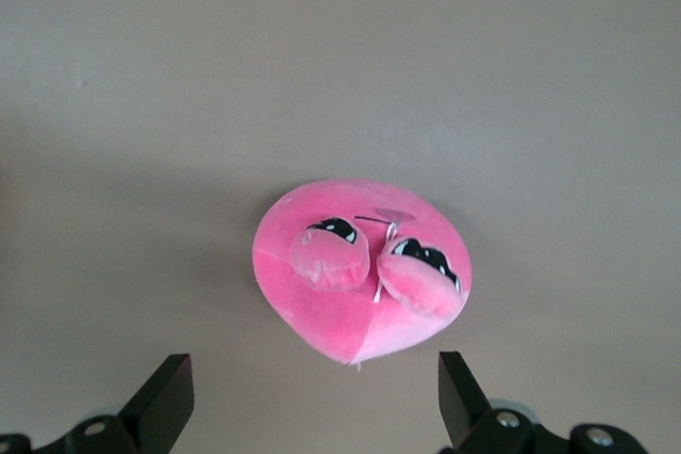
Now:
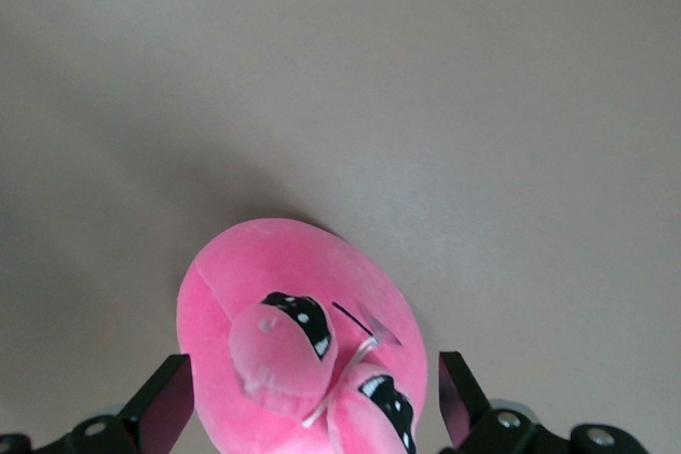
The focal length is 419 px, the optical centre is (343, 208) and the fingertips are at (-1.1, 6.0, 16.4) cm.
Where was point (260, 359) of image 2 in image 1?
[312, 258]
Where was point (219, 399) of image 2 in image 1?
[316, 319]
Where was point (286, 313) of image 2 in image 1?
[317, 228]
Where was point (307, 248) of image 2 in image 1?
[320, 193]
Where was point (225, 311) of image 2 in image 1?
[286, 261]
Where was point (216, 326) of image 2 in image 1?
[287, 275]
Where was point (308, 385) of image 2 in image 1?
[350, 260]
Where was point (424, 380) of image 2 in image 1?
[459, 243]
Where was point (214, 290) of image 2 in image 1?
[273, 254]
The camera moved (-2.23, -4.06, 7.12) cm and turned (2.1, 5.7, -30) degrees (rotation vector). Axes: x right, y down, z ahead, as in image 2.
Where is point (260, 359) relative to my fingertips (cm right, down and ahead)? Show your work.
Same point in image 1: (312, 258)
Lens distortion: small
Without the rotation = (312, 258) rotated by (-2.1, -5.7, 30) degrees = (246, 240)
Shift in y = 240 - 359 = -119 px
Pixels from centre = 240 - 208 = 32 px
Depth = (focal length · move down - pixels from centre · move ahead) / shift = (419 · (-4.06) - 32 · 7.12) / (-119) = (-1701.14 - 227.84) / (-119) = -1928.98 / (-119) = 16.2 cm
Right of the camera = (x - centre x) · depth / focal length = (260 - 343) · 16.2 / 419 = -3.2 cm
Down from the camera = (y - centre y) · depth / focal length = (359 - 208) · 16.2 / 419 = 5.8 cm
Offset = (right, down, depth) - fingertips = (-3.2, 5.8, 16.2) - (-1.1, 6.0, 16.4) = (-2.1, -0.2, -0.2) cm
Is that point where the fingertips would close? maybe
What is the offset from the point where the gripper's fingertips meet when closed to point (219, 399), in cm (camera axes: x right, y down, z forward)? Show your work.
Same point in image 1: (316, 319)
Lens distortion: small
Without the rotation = (316, 319) rotated by (-2.1, -5.7, 30) degrees = (218, 297)
Shift in y = 297 - 399 = -102 px
Pixels from centre = 297 - 208 = 89 px
Depth = (focal length · move down - pixels from centre · move ahead) / shift = (419 · (-4.06) - 89 · 7.12) / (-102) = (-1701.14 - 633.68) / (-102) = -2334.82 / (-102) = 22.9 cm
Right of the camera = (x - centre x) · depth / focal length = (219 - 343) · 22.9 / 419 = -6.8 cm
Down from the camera = (y - centre y) · depth / focal length = (399 - 208) · 22.9 / 419 = 10.4 cm
Offset = (right, down, depth) - fingertips = (-6.8, 10.4, 22.9) - (-1.1, 6.0, 16.4) = (-5.7, 4.4, 6.5) cm
Is that point where the fingertips would close? no
